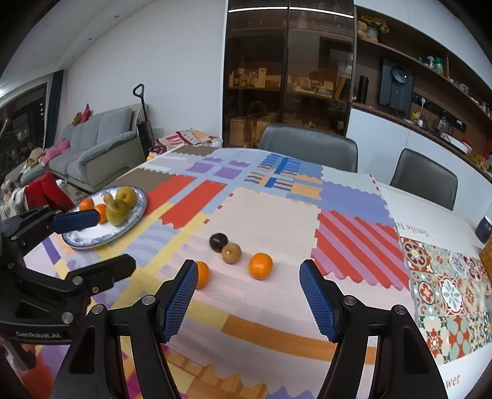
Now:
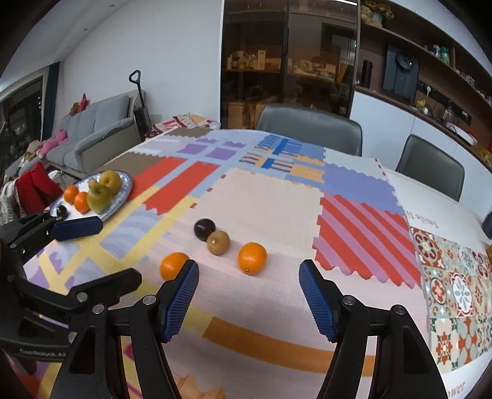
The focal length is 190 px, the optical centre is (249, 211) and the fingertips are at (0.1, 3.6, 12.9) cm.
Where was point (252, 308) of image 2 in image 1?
[262, 307]
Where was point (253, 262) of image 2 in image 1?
[261, 269]
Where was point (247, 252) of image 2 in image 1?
[256, 260]
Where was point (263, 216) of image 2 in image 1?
[268, 231]
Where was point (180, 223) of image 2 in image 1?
[195, 237]
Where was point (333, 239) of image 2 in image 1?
[328, 249]
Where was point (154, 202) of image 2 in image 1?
[170, 217]
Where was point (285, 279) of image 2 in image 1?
[288, 283]
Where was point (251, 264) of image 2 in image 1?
[260, 270]
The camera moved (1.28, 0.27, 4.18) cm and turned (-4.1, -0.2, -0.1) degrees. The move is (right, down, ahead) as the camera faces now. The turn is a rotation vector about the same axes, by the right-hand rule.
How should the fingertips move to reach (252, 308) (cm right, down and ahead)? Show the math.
In image 1: (262, 307)
Lens distortion: small
Without the rotation = (262, 307) rotated by (4.1, 0.2, 0.1) degrees = (262, 291)
Disparity in y = 291 − 308 = -17 px
Pixels from centre = 291 − 211 = 80 px
Depth = (focal length × move down − pixels from centre × move ahead) ÷ disparity = (190 × 0.27 − 80 × 4.18) ÷ (-17) = (51.3 − 334.4) ÷ (-17) = -283.1 ÷ (-17) = 16.7 cm
Right of the camera ≈ 0.4 cm
Down from the camera ≈ 9.5 cm
Offset = (right, down, depth) − fingertips = (0.4, 9.5, 16.7) − (0.1, 3.6, 12.9) = (0.3, 5.9, 3.8) cm
Between the fingers? no
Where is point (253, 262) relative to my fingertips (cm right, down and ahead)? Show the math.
In image 1: (261, 269)
Lens distortion: small
Without the rotation = (261, 269) rotated by (4.1, 0.2, 0.1) degrees = (261, 254)
Disparity in x = 261 − 253 = 8 px, too small to triangulate
Depth by eye ≈ 18.6 cm
Right of the camera ≈ 0.4 cm
Down from the camera ≈ 5.2 cm
Offset = (right, down, depth) − fingertips = (0.4, 5.2, 18.6) − (0.1, 3.6, 12.9) = (0.3, 1.6, 5.7) cm
Between the fingers? no
